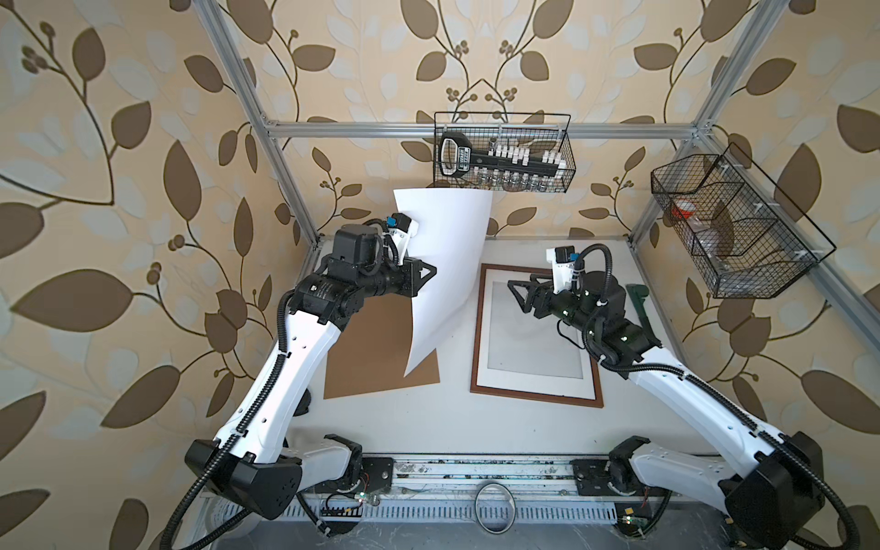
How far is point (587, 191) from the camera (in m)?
1.110
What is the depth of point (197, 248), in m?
0.717
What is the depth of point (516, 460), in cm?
78.5
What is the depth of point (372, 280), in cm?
55.5
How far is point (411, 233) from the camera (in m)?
0.613
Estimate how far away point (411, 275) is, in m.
0.585
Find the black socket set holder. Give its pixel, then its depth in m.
(457, 156), 0.862 m
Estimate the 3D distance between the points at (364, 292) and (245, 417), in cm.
21.5
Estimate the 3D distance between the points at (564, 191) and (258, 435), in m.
0.844
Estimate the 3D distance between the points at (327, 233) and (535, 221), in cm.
76.8
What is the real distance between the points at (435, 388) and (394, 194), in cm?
52.4
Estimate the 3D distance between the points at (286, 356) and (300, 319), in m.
0.051
